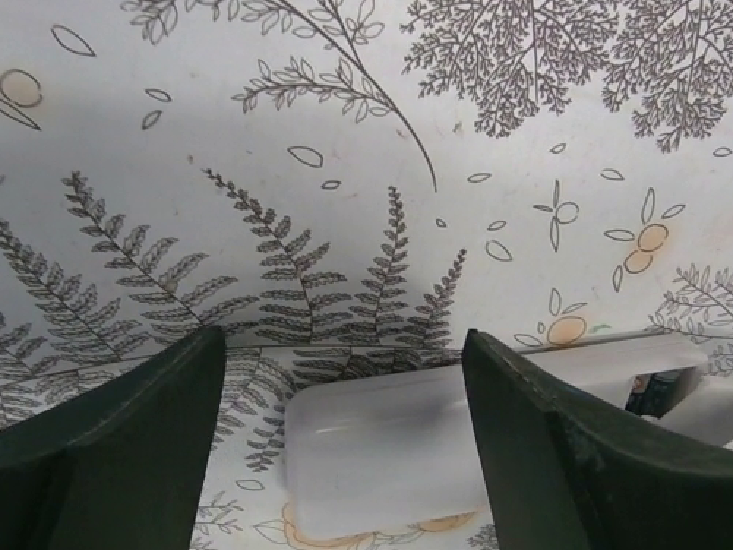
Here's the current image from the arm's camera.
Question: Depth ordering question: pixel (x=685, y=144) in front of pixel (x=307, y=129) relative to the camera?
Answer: No

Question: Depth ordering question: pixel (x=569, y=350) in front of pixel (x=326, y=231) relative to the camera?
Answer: No

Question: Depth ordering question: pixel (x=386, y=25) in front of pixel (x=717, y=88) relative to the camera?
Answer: Yes

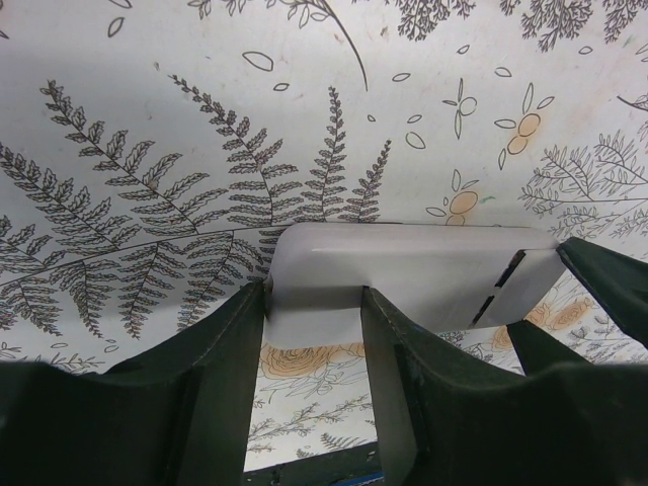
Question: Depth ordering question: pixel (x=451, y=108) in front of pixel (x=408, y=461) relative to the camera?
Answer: No

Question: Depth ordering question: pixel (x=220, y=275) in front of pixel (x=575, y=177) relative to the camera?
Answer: Yes

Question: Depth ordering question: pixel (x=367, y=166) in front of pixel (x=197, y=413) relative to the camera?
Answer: No

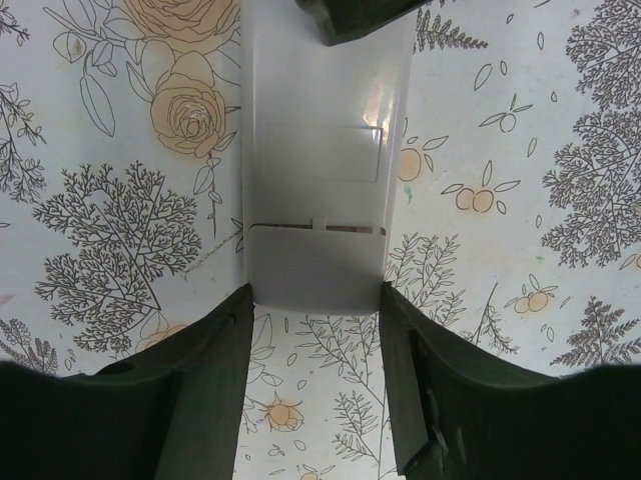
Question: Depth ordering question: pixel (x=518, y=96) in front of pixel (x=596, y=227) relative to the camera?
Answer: Yes

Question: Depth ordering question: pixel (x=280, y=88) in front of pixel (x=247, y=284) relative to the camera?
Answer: Yes

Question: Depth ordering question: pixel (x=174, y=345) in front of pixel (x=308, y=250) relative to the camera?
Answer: Yes

